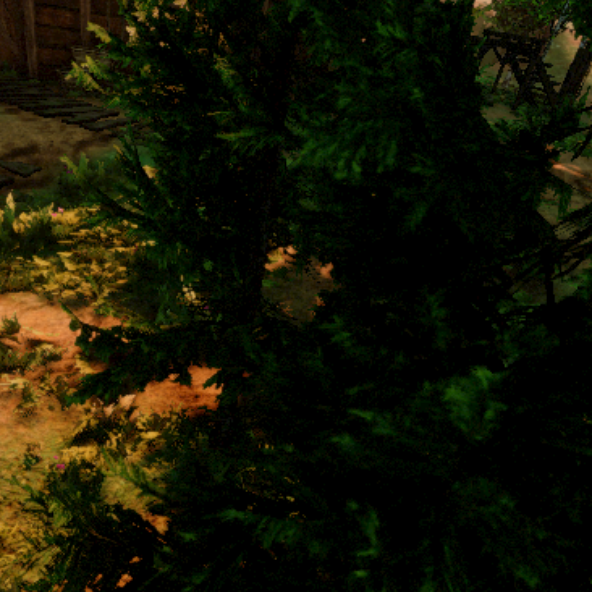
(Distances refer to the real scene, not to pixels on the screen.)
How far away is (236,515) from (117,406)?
135 inches

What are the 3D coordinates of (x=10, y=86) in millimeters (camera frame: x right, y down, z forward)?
(-5888, -4178, 10781)

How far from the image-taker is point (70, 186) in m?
7.09

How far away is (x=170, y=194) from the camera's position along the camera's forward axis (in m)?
2.47

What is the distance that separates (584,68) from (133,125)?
62.1ft

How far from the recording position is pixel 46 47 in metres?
11.9

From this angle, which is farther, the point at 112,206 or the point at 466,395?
the point at 112,206

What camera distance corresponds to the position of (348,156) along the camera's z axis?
0.71 metres

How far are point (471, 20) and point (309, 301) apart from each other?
433 centimetres

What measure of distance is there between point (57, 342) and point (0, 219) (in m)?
2.21

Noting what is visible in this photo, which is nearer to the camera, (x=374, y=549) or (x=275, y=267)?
(x=374, y=549)

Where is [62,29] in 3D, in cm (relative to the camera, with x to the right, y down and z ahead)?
(-520, -568, 1189)

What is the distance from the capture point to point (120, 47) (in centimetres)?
223

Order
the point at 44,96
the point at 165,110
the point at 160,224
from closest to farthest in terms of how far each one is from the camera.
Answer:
the point at 165,110, the point at 160,224, the point at 44,96

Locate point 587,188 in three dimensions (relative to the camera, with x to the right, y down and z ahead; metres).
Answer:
(5.57, -1.92, 11.35)

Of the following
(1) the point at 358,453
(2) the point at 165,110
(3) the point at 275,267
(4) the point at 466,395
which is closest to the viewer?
(4) the point at 466,395

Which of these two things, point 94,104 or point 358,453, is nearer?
point 358,453

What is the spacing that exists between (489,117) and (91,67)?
16.6 metres

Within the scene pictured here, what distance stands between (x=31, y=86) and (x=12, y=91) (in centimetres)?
107

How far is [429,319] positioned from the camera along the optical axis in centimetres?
54

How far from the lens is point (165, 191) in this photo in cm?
246

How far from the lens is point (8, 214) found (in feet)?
18.6

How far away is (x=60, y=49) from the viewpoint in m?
12.0
